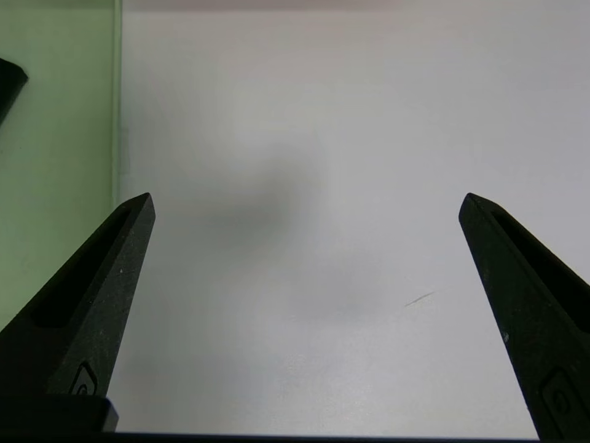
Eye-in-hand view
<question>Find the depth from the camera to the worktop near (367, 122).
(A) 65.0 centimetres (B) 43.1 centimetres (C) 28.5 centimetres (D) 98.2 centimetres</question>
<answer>C</answer>
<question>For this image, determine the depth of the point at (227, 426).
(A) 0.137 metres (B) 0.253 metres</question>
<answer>B</answer>
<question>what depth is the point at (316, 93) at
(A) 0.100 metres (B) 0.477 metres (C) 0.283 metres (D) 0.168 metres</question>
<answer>C</answer>
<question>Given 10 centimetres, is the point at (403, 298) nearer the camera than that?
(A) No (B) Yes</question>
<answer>A</answer>
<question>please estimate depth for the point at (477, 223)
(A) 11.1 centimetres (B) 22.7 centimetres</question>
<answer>A</answer>
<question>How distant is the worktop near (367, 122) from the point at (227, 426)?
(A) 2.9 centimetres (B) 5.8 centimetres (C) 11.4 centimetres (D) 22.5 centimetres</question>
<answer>D</answer>
